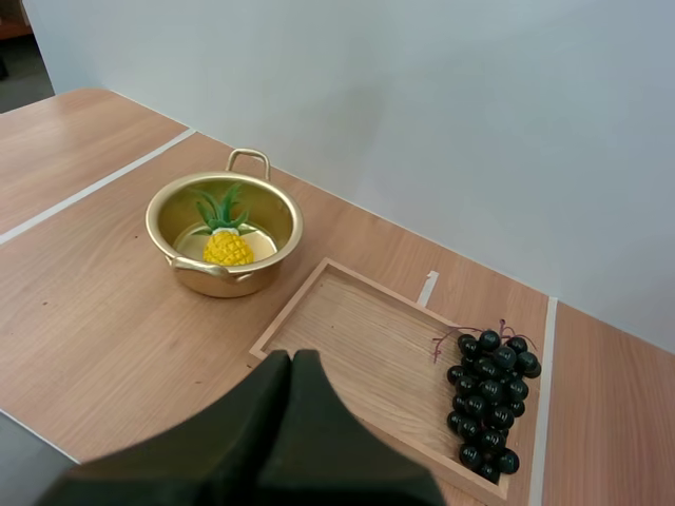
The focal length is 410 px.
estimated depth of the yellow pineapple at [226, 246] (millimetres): 434
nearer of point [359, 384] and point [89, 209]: point [359, 384]
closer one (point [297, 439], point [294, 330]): point [297, 439]
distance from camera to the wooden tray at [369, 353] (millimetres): 436
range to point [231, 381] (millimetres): 392
